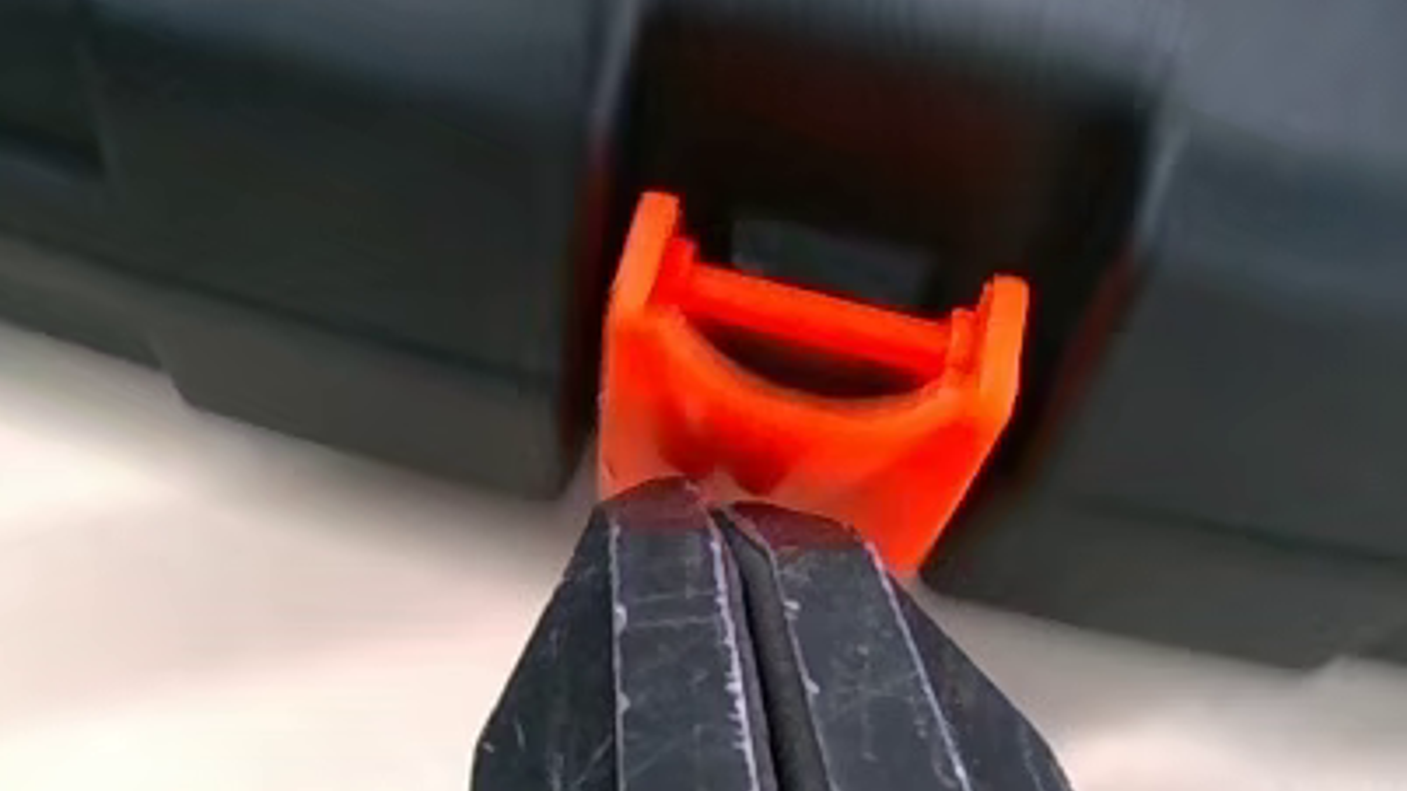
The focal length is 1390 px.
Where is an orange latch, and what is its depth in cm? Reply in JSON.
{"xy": [883, 456], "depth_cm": 9.6}
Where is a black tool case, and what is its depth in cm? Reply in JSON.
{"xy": [246, 26], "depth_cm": 9.3}
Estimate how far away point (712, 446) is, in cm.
9.9
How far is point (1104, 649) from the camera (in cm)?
12.9
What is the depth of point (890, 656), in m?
0.073
